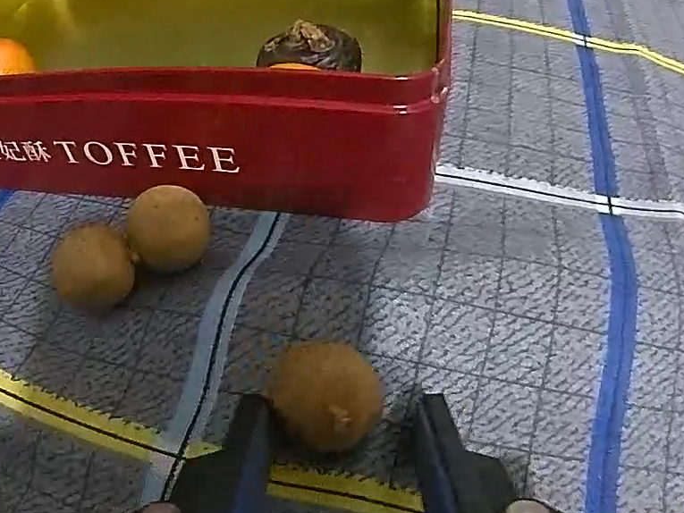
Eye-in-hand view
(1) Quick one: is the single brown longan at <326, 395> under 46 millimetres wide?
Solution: yes
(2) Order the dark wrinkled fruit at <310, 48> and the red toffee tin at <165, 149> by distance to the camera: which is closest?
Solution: the red toffee tin
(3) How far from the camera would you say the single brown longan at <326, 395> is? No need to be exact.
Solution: 114 millimetres
